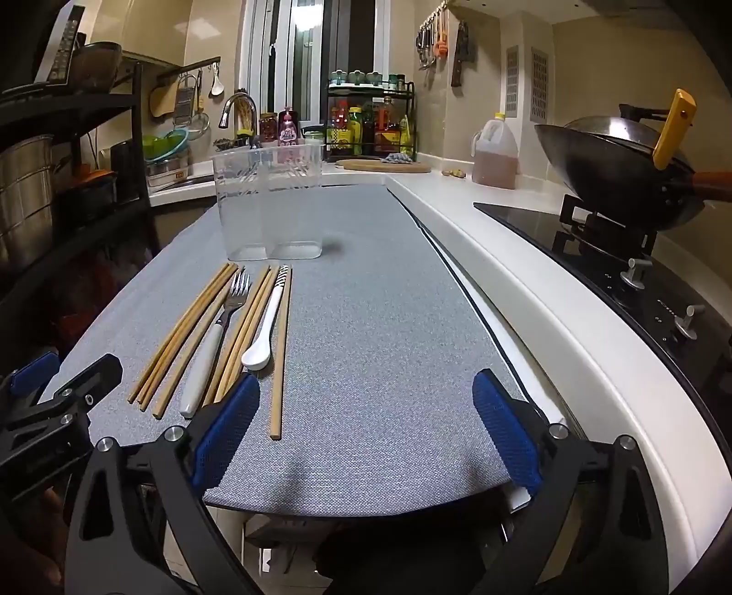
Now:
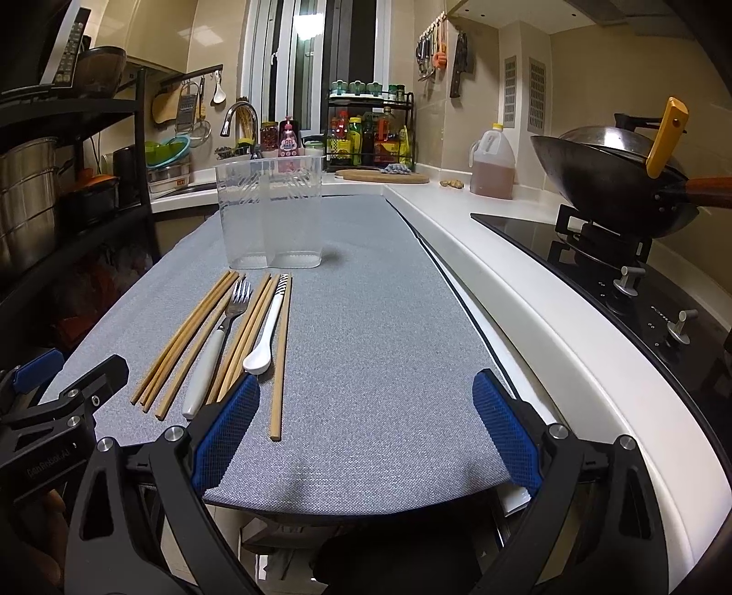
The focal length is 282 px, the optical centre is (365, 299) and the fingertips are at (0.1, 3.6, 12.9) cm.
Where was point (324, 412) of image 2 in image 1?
[325, 408]
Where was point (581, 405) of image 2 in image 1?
[588, 398]
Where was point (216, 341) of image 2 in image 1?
[214, 335]
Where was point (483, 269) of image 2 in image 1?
[488, 259]
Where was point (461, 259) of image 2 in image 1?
[465, 249]
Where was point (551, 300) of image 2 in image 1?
[558, 290]
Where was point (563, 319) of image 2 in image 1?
[571, 310]
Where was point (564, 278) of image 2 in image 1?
[570, 269]
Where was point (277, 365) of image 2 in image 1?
[276, 359]
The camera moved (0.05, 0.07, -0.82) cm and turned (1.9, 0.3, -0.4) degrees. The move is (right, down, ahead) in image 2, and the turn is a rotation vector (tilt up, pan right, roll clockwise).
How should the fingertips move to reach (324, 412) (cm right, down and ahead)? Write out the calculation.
Match in image 1: (325, 408)
Lens distortion: small
Without the rotation = (325, 408) rotated by (-1.9, -0.3, 0.4) degrees = (322, 419)
Parallax in y = 419 - 412 = 7 px, too small to triangulate
Estimated depth: about 18.5 cm
Right of the camera: about -2.9 cm
Down from the camera: about 7.9 cm
Offset = (right, down, depth) - fingertips = (-2.9, 7.9, 18.5) - (0.1, 3.6, 12.9) = (-3.0, 4.3, 5.6) cm
Would closing now pinch that exact spot? no
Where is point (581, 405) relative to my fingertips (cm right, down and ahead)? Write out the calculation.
Match in image 1: (588, 398)
Lens distortion: too large to triangulate
Estimated depth: about 13.6 cm
Right of the camera: about 14.4 cm
Down from the camera: about 7.0 cm
Offset = (right, down, depth) - fingertips = (14.4, 7.0, 13.6) - (0.1, 3.6, 12.9) = (14.3, 3.4, 0.7) cm
Would closing now pinch that exact spot? no
